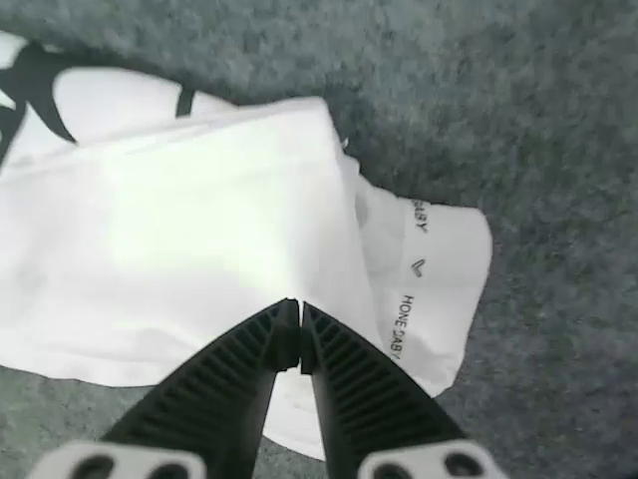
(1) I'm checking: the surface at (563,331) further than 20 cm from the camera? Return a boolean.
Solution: False
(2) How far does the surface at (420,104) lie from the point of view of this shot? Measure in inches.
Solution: 6.1 in or so.
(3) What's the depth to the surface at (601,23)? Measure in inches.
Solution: The depth is 6.0 in.
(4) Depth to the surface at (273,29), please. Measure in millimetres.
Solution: 149 mm or so.
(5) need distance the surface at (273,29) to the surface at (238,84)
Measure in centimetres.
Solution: Around 2.1 cm.
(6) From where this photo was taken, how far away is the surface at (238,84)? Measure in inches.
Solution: Looks like 6.0 in.
